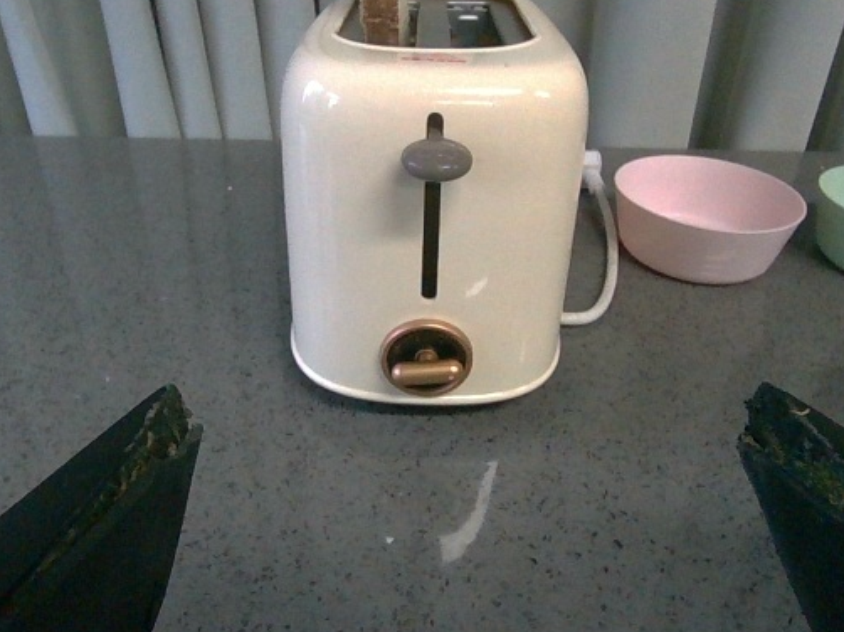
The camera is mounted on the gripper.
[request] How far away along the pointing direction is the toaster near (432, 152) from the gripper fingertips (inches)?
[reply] 5.2 in
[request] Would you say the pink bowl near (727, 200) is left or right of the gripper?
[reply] Right
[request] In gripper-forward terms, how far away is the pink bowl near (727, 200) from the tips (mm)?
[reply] 347 mm
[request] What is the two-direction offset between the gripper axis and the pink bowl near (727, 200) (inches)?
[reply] Right 8.8 in and down 5.2 in
